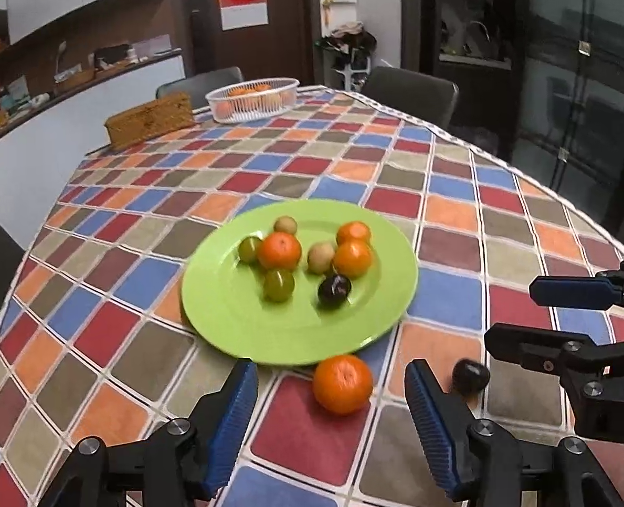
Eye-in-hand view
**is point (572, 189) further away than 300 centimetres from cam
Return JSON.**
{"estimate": false}

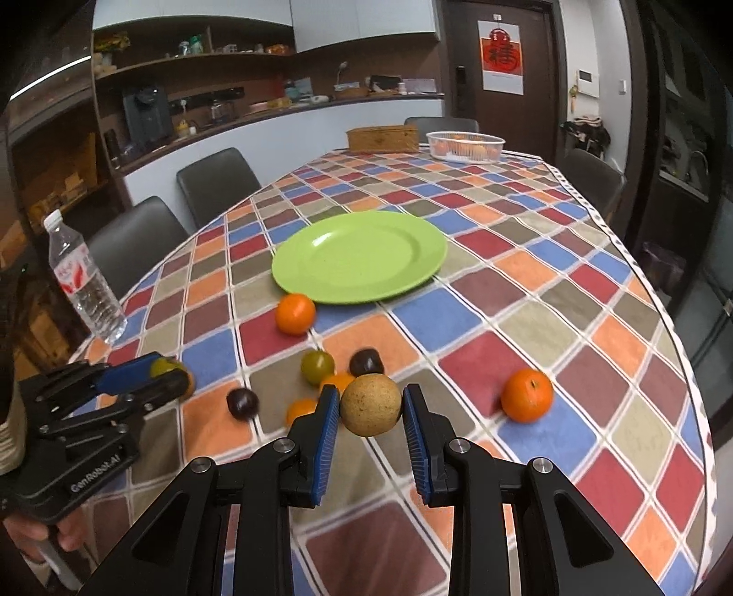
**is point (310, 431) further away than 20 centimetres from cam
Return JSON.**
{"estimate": false}

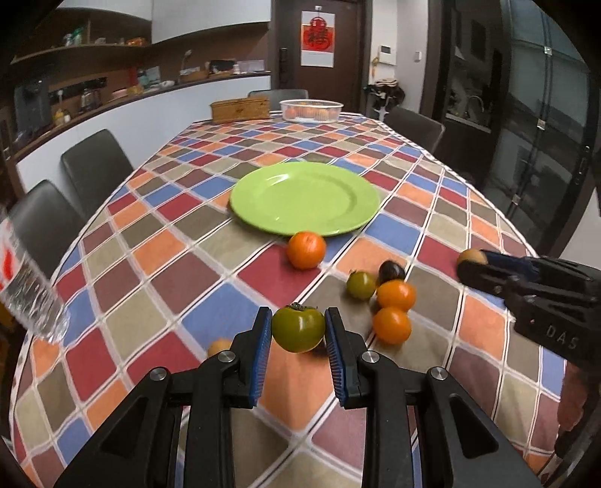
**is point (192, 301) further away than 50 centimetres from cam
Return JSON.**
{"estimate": false}

